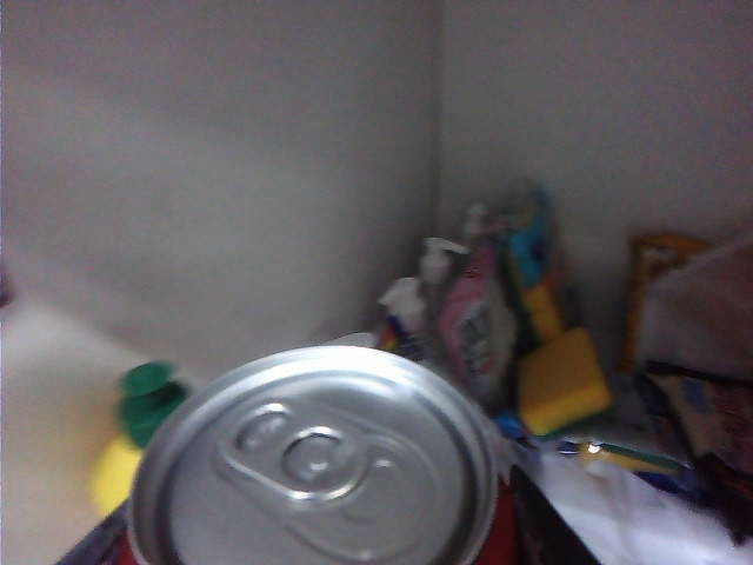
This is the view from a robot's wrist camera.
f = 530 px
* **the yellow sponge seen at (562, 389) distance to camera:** 365 mm
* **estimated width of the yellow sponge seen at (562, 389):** 60 mm
